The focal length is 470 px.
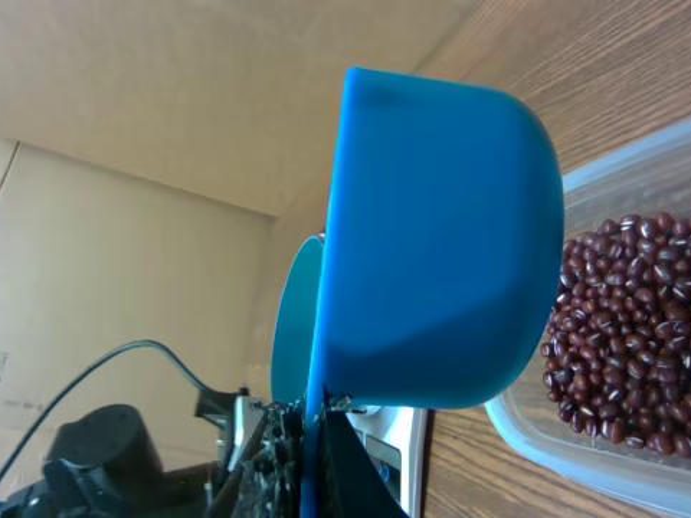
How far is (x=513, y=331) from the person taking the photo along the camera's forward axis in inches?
4.05

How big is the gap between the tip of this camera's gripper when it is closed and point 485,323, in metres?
0.042

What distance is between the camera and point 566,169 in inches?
11.94

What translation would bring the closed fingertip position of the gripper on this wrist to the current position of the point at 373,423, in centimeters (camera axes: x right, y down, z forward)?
(3.0, 11.1, 32.1)

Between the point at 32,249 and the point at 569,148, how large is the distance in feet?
4.094

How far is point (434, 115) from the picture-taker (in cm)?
10.3

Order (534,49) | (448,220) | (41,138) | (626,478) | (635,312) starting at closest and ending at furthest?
(448,220), (626,478), (635,312), (534,49), (41,138)

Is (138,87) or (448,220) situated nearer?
(448,220)

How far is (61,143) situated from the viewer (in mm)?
1039

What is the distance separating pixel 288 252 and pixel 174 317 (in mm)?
392

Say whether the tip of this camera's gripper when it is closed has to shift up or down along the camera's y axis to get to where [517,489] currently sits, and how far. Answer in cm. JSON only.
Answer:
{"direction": "down", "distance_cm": 10.1}

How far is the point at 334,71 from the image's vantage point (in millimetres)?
621

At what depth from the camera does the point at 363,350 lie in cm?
9.7

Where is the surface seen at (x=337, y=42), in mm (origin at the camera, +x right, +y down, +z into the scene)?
(-10, -264, 567)

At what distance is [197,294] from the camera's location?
1.237 meters

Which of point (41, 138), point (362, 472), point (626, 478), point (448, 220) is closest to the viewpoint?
point (362, 472)

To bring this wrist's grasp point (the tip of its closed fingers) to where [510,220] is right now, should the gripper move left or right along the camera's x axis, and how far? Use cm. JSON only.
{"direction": "right", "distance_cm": 4.1}

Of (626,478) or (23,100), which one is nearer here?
(626,478)

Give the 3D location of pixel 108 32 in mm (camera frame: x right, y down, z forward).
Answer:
(-331, -317, 628)

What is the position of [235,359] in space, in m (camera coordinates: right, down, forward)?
(-0.295, 0.268, 1.234)

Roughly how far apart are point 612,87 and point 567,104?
0.034 m

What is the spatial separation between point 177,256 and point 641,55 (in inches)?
45.46

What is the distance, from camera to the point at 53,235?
3.776ft

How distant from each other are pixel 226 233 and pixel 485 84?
995 millimetres

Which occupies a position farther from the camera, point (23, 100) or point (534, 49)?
point (23, 100)

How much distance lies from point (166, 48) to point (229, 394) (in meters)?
0.521

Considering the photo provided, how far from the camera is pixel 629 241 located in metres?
0.201
